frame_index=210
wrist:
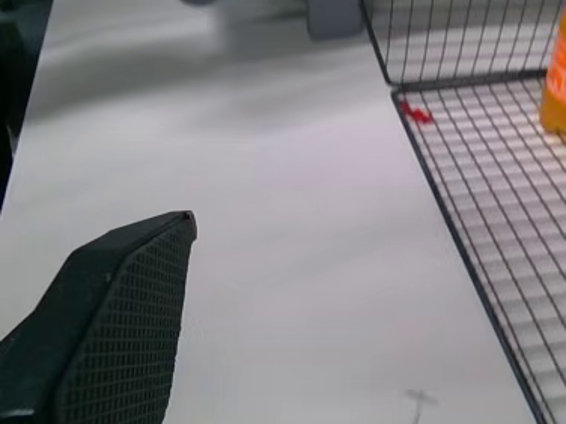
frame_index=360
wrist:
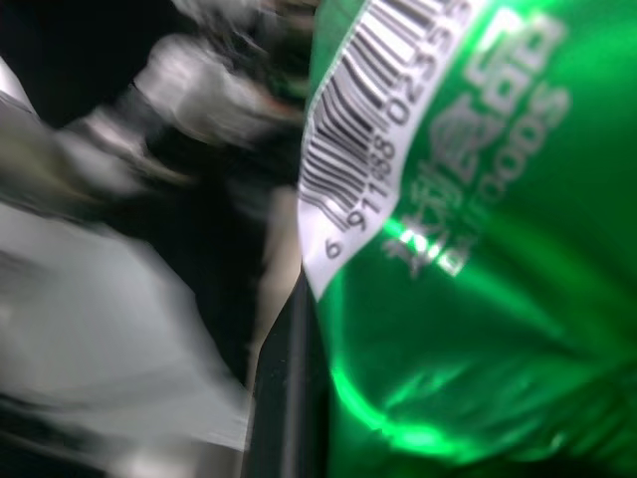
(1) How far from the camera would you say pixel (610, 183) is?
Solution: Approx. 6 cm.
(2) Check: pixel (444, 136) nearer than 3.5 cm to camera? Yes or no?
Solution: No.
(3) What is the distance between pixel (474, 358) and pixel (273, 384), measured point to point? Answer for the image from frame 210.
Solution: Approx. 9 cm.
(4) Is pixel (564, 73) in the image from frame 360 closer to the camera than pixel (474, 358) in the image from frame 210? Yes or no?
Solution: Yes.
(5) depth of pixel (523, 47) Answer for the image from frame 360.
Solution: Approx. 7 cm.
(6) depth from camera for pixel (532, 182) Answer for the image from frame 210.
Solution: Approx. 33 cm.
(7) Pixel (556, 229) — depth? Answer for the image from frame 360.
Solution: Approx. 6 cm.
